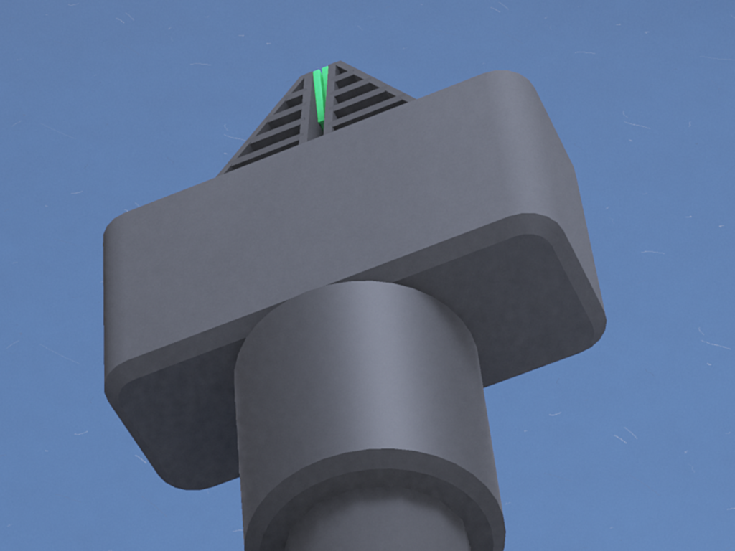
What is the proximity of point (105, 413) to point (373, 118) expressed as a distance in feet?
5.038

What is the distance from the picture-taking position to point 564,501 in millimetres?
2123

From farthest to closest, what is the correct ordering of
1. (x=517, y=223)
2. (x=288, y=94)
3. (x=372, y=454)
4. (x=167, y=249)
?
(x=288, y=94) > (x=167, y=249) > (x=517, y=223) > (x=372, y=454)

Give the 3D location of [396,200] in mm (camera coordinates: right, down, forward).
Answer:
(7, -17, 669)

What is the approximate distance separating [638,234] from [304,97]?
67.82 inches

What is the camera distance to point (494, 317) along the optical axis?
0.663 metres

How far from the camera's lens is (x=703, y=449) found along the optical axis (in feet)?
7.160

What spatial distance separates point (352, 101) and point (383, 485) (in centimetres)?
14.7

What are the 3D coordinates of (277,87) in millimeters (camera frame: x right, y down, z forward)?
(-83, -172, 2661)

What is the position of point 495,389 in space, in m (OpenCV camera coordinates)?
(0.099, 0.089, 2.246)

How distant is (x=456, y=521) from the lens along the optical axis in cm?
61.6

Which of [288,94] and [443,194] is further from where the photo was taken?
[288,94]

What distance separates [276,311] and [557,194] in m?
0.070

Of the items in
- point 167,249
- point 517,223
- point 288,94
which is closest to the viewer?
point 517,223

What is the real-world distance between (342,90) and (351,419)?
5.66 inches

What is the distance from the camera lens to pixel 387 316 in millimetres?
641

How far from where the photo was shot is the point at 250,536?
62.0 centimetres

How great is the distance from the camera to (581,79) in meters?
2.683

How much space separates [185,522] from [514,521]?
0.238m

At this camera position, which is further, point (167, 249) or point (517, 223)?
point (167, 249)

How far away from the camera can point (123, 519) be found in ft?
6.878

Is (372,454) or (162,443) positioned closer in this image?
(372,454)

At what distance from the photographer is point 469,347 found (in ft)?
2.147
